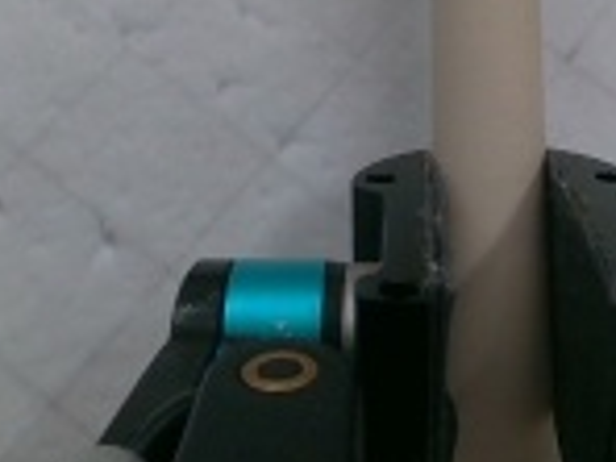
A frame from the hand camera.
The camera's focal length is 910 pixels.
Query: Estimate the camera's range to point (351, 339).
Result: 7.9 cm
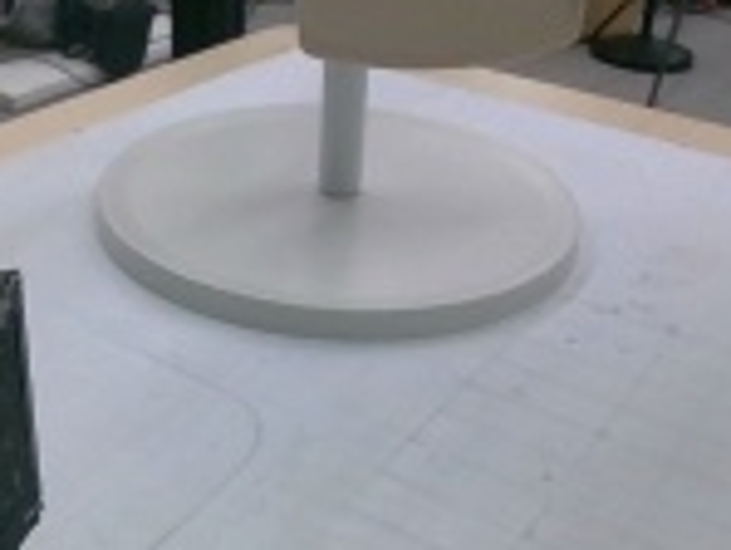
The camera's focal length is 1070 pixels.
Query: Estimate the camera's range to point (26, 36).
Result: 254.3 cm
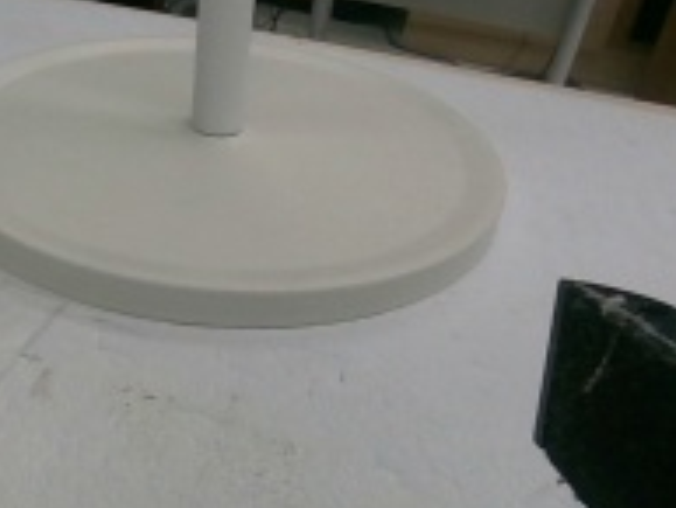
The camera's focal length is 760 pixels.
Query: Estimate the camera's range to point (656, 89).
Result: 235.5 cm
